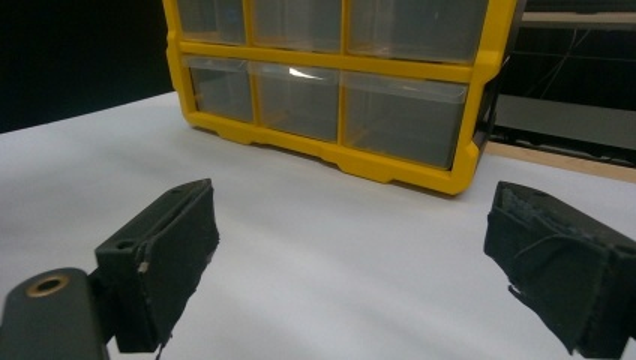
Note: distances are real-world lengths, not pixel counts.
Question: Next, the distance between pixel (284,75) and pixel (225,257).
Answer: about 20 centimeters

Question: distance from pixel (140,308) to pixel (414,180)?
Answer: about 28 centimeters

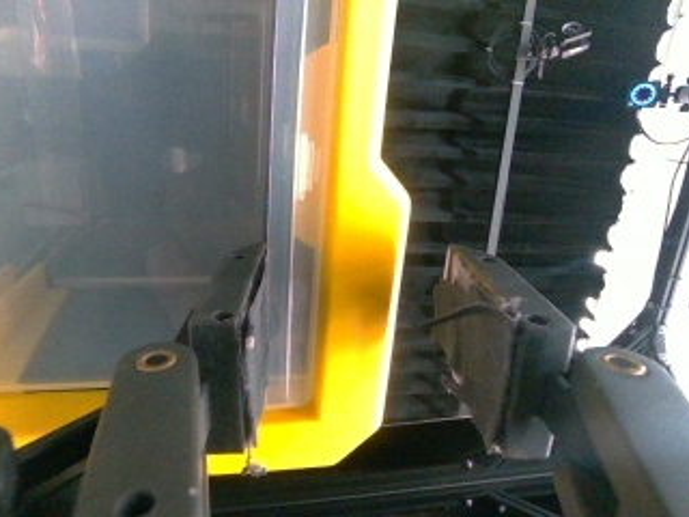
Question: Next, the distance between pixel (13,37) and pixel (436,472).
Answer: about 140 centimeters

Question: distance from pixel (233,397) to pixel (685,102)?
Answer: about 159 centimeters

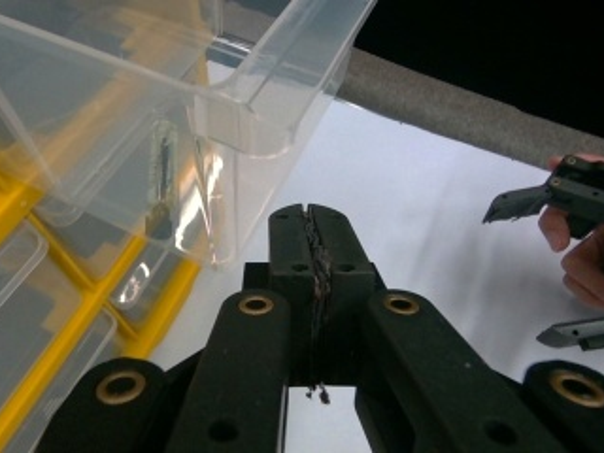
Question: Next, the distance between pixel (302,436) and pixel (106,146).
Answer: about 28 centimeters

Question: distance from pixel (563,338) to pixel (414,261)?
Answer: about 16 centimeters

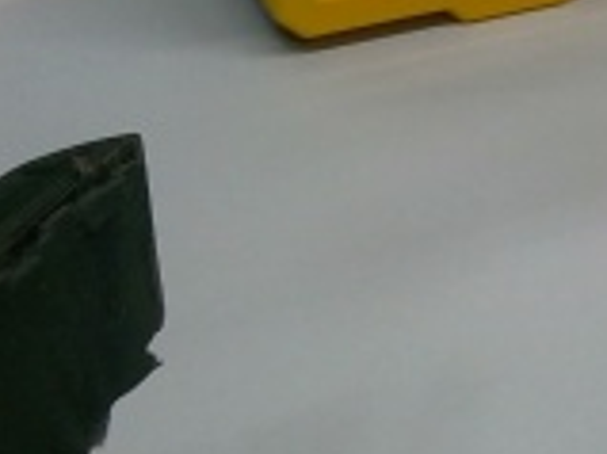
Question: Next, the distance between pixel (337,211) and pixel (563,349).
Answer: about 8 centimeters

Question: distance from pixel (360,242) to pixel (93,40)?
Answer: about 15 centimeters

